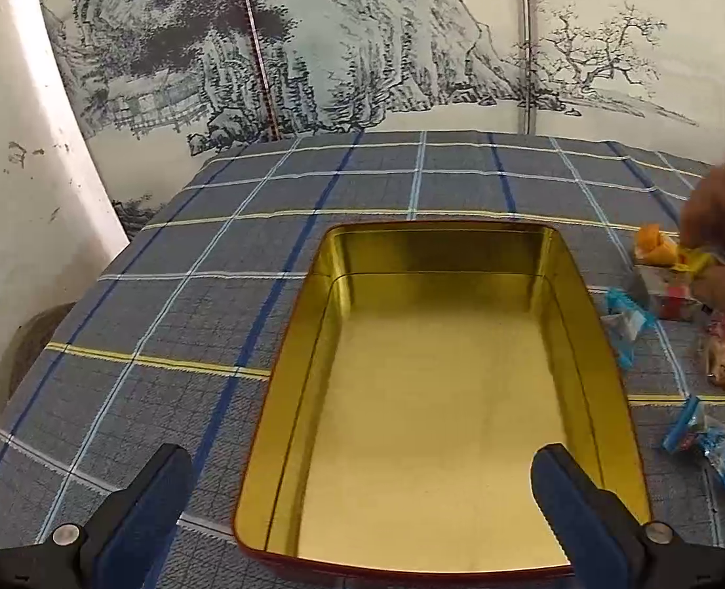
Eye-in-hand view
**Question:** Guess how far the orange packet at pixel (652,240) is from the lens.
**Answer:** approximately 0.274m

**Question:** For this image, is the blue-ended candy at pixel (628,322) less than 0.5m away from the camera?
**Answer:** yes

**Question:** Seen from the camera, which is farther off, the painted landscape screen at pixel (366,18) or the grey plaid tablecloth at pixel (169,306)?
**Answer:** the painted landscape screen

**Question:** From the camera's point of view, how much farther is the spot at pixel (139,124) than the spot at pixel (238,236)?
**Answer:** approximately 0.327m

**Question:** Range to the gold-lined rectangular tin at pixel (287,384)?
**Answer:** approximately 0.217m

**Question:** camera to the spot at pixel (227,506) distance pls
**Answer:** approximately 0.192m

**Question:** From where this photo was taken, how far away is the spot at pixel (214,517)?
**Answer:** approximately 0.187m

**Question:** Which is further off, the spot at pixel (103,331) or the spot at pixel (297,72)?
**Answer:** the spot at pixel (297,72)

